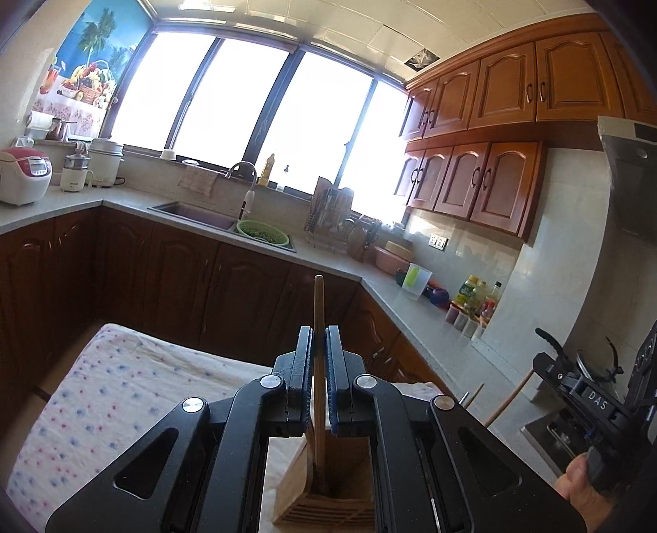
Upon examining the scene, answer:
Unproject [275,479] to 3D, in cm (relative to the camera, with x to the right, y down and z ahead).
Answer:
(-5.3, 27.6, 24.4)

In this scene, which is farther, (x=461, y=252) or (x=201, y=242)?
(x=461, y=252)

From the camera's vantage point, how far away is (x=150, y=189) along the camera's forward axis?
1.419 m

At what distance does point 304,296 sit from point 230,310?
1.240ft

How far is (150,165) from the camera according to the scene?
1387 mm

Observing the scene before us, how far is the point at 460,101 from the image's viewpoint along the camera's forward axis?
3.169ft

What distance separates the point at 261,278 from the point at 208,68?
171.3 centimetres

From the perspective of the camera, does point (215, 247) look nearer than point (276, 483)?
No

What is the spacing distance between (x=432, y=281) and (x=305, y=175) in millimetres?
1149

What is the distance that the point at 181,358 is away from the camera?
1.271ft

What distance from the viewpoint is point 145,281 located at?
1.089 m

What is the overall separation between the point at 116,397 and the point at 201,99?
1.992 m

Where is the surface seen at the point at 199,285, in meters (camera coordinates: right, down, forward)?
(-0.570, 0.079, 1.151)

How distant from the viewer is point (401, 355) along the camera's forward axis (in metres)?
0.791

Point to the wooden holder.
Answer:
(325, 492)

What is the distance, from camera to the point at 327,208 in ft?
4.885

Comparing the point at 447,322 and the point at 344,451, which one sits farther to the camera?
the point at 447,322

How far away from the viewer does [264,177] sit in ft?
5.111
